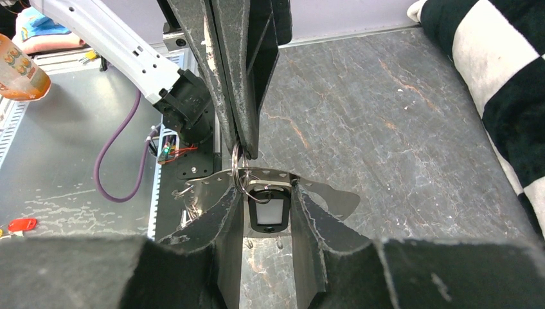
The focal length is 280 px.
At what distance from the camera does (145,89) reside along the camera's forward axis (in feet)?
1.390

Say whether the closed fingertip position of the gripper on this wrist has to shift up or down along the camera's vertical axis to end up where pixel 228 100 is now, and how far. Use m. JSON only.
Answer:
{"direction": "up", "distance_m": 0.041}

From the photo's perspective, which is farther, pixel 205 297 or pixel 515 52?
pixel 515 52

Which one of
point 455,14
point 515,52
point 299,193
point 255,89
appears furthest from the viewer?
point 455,14

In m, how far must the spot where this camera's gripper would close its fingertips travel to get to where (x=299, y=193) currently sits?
0.032

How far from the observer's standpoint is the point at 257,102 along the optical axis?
148mm

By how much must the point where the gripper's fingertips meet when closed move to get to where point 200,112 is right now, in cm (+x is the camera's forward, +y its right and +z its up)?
(31.5, -11.6, 8.9)

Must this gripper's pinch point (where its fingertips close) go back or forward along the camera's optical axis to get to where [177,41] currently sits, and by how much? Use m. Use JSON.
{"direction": "forward", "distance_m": 0.023}

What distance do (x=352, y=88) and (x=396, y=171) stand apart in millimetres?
206

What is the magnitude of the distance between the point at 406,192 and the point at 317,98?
256 mm

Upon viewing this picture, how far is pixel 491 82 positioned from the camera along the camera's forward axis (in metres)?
0.449

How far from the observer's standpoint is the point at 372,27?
70.5cm

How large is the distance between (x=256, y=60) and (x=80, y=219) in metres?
0.510

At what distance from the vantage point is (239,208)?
10.2cm

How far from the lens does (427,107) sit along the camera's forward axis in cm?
55.0

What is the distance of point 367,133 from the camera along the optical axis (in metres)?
0.535

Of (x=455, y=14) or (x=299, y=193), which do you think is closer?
(x=299, y=193)

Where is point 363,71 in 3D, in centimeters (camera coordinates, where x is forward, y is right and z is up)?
(61.4, 20.5, 18.5)

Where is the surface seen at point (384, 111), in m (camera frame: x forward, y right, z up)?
(0.557, 0.228, 0.089)

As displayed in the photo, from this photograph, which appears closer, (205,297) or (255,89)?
(205,297)

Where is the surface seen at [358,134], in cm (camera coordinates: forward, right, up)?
(53.5, 16.8, 4.0)

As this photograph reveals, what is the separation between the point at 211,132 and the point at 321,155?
0.219 m

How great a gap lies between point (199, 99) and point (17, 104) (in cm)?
53.3

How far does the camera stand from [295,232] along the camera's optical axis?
0.350ft

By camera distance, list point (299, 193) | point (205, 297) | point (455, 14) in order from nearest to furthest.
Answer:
1. point (205, 297)
2. point (299, 193)
3. point (455, 14)

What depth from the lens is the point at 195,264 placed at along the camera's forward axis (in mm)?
45

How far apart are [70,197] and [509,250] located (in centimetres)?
64.2
